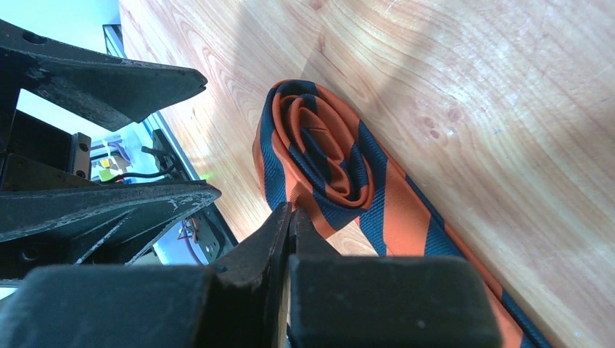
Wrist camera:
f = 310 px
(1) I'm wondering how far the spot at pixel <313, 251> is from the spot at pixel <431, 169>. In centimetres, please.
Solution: I'd say 7.9cm.
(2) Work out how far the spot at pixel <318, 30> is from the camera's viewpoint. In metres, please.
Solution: About 0.163m.
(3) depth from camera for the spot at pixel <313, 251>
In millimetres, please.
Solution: Somewhere near 88mm.
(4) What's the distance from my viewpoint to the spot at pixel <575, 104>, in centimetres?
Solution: The camera is 9.4cm from the spot at pixel <575, 104>.
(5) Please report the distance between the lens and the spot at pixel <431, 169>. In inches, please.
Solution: It's 5.5in away.
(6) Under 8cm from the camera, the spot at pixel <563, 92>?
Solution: Nope.
